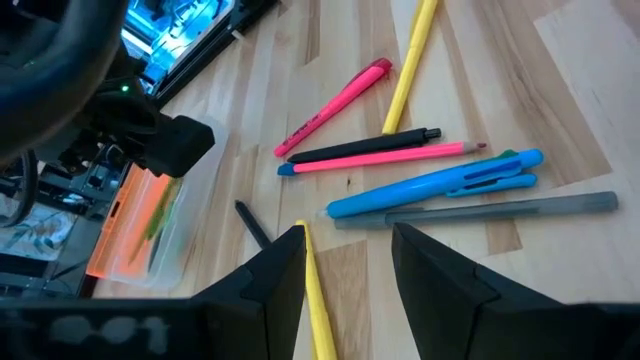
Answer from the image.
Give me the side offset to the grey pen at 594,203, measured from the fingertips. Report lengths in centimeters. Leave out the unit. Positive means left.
-10.7
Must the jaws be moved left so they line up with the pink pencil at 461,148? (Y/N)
N
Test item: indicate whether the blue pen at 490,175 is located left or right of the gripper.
right
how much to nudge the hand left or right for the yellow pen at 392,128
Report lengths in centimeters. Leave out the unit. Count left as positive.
-4.0
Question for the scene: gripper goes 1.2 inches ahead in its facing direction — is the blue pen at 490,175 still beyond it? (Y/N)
Y
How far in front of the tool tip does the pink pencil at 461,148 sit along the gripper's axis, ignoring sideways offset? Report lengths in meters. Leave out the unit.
0.091
